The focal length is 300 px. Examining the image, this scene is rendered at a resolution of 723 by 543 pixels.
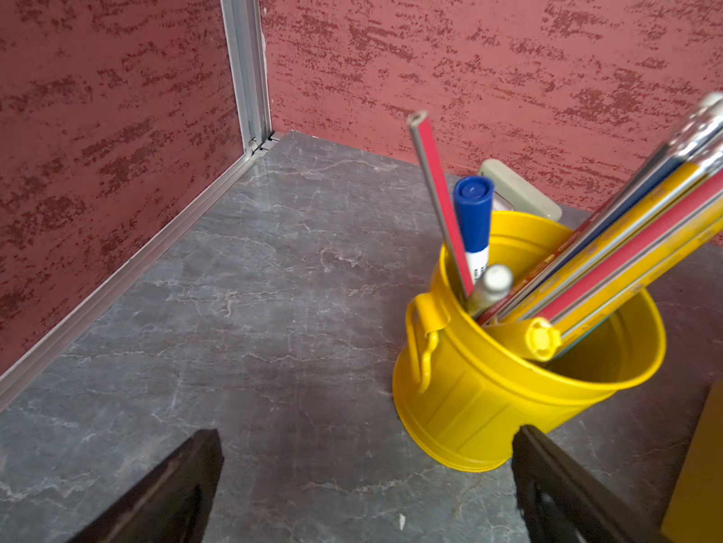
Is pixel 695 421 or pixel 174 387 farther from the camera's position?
pixel 695 421

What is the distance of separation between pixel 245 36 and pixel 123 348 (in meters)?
0.352

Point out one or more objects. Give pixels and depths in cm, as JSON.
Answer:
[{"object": "yellow bucket", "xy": [497, 400], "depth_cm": 12.4}, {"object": "blue marker", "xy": [474, 221], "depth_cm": 12.8}]

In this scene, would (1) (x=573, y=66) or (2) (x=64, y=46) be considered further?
(1) (x=573, y=66)

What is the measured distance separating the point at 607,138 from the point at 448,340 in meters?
0.385

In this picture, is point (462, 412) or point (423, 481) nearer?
point (462, 412)

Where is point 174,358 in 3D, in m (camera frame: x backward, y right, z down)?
(-0.208, -0.127, 0.055)

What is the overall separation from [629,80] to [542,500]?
41.5 cm

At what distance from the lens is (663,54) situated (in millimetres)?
298

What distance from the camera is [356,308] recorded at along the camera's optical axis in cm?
25.0

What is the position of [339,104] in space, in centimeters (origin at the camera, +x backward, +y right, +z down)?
(-41.6, -3.1, -21.5)

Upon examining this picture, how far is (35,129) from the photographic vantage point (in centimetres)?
21.3

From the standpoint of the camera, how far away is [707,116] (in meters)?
0.104

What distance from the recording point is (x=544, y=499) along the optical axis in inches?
3.17

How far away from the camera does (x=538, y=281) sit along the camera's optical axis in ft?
0.469

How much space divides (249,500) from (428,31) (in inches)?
16.83

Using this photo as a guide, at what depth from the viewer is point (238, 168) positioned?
0.428m

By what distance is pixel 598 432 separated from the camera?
0.682 feet
